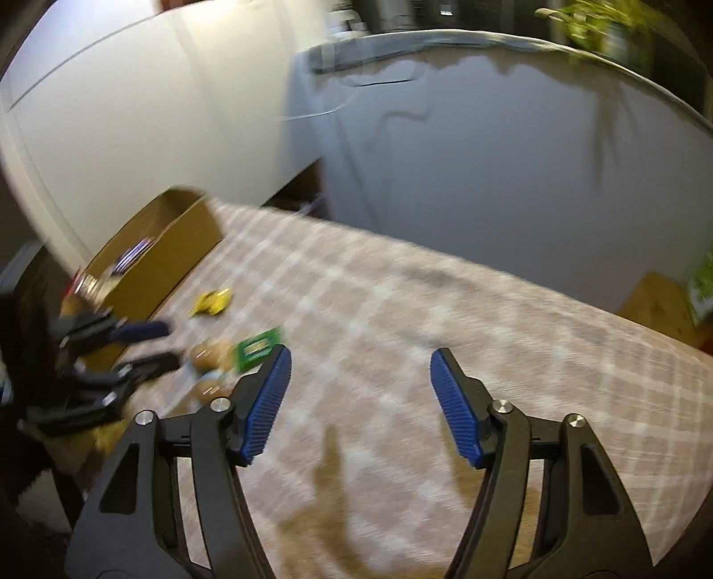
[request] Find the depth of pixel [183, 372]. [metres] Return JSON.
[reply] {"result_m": 0.197}
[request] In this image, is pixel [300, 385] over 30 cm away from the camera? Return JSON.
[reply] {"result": false}
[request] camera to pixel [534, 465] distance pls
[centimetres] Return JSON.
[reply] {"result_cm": 10.8}
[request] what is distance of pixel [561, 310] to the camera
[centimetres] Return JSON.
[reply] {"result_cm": 16.8}
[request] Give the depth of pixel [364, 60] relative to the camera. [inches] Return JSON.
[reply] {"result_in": 17.9}
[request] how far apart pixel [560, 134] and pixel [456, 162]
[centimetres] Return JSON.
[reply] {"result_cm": 25.4}
